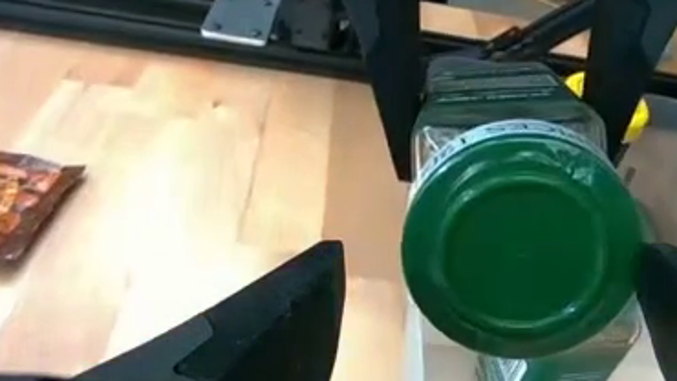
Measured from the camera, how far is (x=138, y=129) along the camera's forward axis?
415mm

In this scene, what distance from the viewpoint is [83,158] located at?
15.27 inches

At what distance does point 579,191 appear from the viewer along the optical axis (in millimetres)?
98

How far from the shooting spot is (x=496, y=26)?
60.2 centimetres

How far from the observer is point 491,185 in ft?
0.329

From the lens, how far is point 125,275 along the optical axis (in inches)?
12.81

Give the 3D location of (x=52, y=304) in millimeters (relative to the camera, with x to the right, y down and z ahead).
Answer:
(-136, 55, 309)

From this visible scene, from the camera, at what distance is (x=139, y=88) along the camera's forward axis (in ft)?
1.474

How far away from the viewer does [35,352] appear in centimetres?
28.9

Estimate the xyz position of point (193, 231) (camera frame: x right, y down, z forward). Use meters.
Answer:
(-0.081, 0.023, 0.353)

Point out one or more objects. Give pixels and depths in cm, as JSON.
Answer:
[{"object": "green lid", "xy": [522, 239], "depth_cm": 10.3}]

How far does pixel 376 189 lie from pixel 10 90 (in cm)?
25.5

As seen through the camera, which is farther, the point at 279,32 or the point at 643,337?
the point at 279,32

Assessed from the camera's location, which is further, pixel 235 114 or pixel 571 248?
pixel 235 114

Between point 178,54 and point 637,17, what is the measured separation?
1.370 feet

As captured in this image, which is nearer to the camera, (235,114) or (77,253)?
(77,253)

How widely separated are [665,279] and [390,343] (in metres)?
0.232

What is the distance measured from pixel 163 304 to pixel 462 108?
22.7cm
